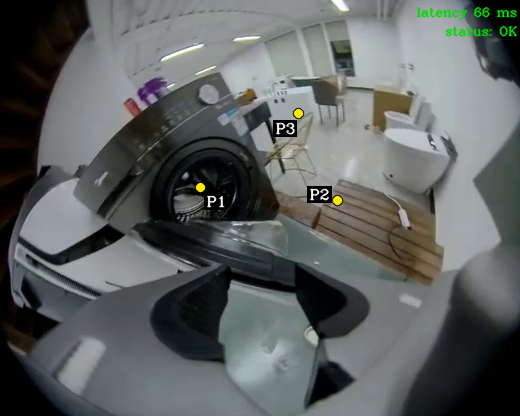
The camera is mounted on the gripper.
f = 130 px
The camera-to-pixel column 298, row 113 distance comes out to 223.0 centimeters.
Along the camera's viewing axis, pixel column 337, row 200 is 96.0 centimeters out.
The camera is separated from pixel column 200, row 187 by 85.5 centimeters.
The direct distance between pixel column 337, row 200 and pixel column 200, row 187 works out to 105.8 centimeters.
